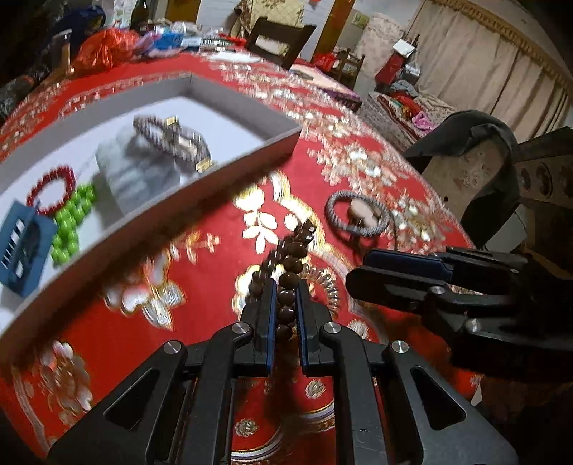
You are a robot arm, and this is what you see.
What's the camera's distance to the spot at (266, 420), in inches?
Approximately 3.4 inches.

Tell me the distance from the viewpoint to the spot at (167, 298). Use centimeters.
Looks like 11.3 centimeters.

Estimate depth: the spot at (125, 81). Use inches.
That's 11.0 inches.

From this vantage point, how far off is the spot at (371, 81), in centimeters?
The camera is 262.2 centimeters from the spot at (371, 81).

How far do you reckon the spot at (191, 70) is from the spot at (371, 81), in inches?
Around 134.2 inches, point to point.

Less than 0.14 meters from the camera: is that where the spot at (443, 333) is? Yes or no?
Yes.

